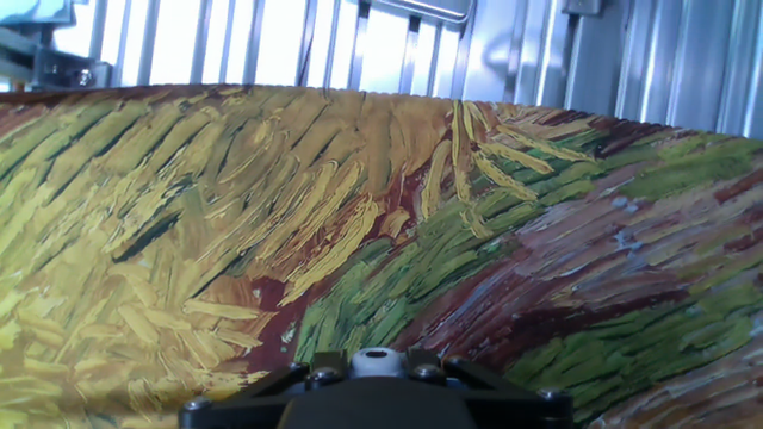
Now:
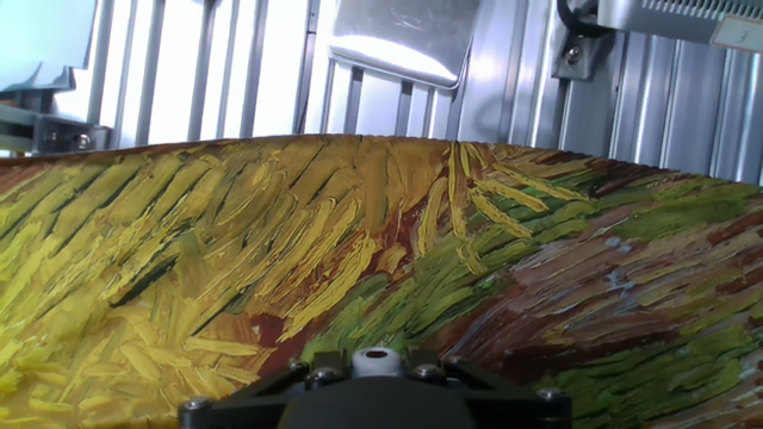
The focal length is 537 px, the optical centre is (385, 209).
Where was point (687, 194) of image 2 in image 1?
[692, 152]
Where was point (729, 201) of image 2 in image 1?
[734, 158]
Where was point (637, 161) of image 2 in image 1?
[642, 120]
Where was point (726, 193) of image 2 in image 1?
[731, 149]
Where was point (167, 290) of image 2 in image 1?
[168, 249]
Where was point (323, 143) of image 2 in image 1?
[326, 102]
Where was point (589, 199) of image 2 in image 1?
[594, 160]
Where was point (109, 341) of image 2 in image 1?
[107, 301]
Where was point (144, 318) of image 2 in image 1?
[143, 279]
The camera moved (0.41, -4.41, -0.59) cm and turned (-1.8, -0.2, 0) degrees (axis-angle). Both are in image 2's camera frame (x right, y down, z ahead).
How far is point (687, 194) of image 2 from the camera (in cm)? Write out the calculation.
Match in image 1: (692, 152)
Lens distortion: small
With the camera's turn undone = (692, 152) rotated by (1.8, 0.2, 0) degrees = (696, 135)
Shift in y = 135 - 194 = -59 px
Pixels from centre = 135 - 209 = -74 px
Depth = (focal length * move down - pixels from centre * move ahead) / shift = (537 * (-4.41) - (-74) * (-0.59)) / (-59) = (-2368.17 - 43.66) / (-59) = -2411.83 / (-59) = 40.9 cm
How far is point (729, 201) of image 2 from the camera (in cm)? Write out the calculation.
Match in image 1: (734, 158)
Lens distortion: small
With the camera's turn undone = (734, 158) rotated by (1.8, 0.2, 0) degrees = (738, 141)
Shift in y = 141 - 201 = -60 px
Pixels from centre = 141 - 209 = -68 px
Depth = (focal length * move down - pixels from centre * move ahead) / shift = (537 * (-4.41) - (-68) * (-0.59)) / (-60) = (-2368.17 - 40.12) / (-60) = -2408.29 / (-60) = 40.1 cm
